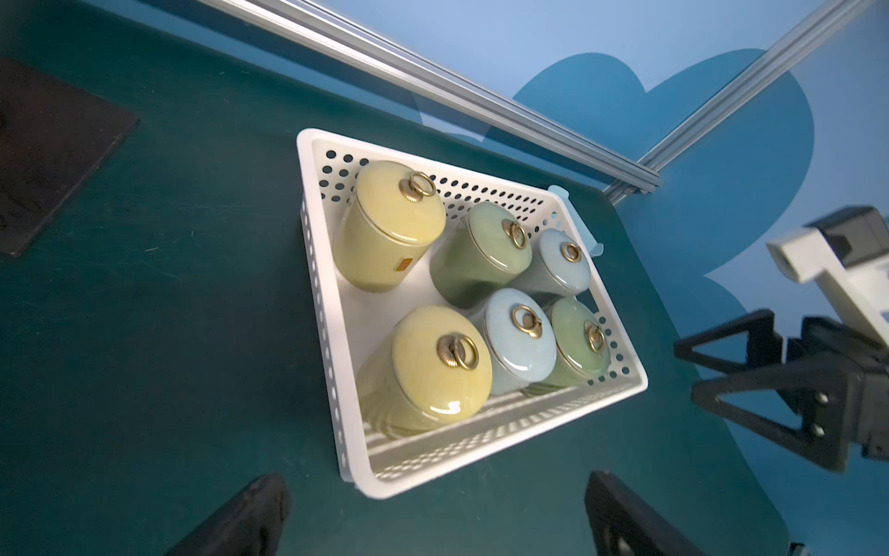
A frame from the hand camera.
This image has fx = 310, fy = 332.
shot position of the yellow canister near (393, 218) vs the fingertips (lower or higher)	higher
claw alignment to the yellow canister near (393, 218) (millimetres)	34 to the left, 33 up
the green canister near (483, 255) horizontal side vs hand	right
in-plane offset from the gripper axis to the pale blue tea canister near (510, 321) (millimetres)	58 to the right, 37 down
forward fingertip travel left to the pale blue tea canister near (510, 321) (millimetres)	152
